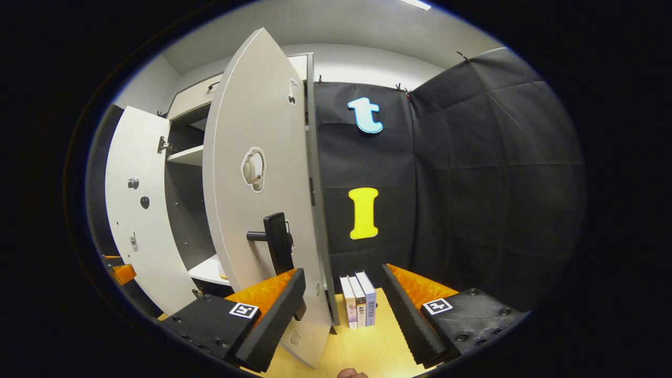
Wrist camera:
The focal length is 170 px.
* **depth of the surface at (478,180):** 22.2 in
* **the black cloth wall at (472,184) depth (from camera):** 23.6 in
* **nearer of the surface at (440,249) and the surface at (406,78):** The surface at (440,249)
* **the black cloth wall at (472,184) / the surface at (333,164) distance:** 28.7 in
* **distance the surface at (334,83) to the surface at (377,90):** 12.3 in
* **the surface at (334,83) camera depth:** 35.6 in
* **the surface at (377,90) observed depth:** 37.7 in
* **viewer distance to the surface at (333,164):** 35.2 in
